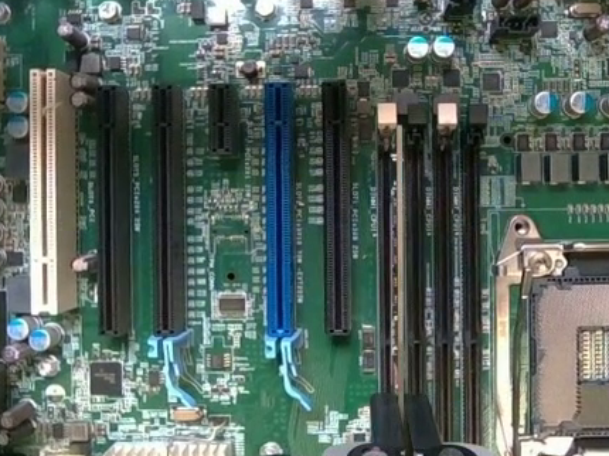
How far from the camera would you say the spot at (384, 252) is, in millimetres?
203 millimetres
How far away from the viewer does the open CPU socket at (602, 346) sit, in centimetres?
19.7 centimetres
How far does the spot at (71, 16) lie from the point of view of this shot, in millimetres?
213 millimetres
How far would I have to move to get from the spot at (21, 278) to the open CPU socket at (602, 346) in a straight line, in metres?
0.216 metres
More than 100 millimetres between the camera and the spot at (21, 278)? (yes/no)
yes
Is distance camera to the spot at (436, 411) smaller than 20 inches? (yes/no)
yes
